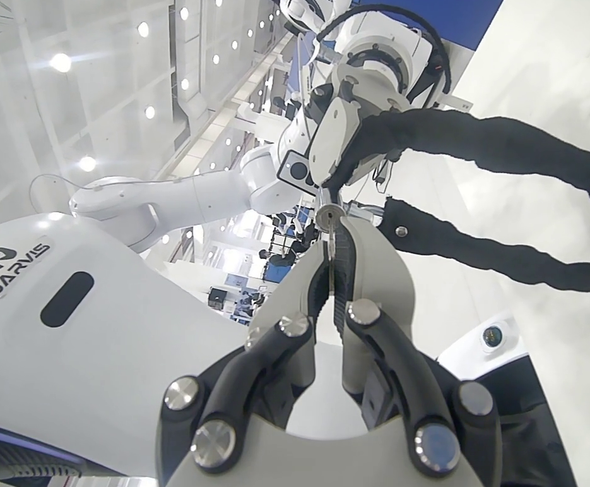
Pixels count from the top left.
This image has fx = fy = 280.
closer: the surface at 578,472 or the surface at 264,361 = surface at 264,361
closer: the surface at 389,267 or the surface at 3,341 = surface at 389,267
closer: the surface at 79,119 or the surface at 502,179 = surface at 502,179
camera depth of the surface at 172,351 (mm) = 364
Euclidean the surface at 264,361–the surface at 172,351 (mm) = 330
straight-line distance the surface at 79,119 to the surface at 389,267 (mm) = 4426
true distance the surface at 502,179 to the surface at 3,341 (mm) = 556
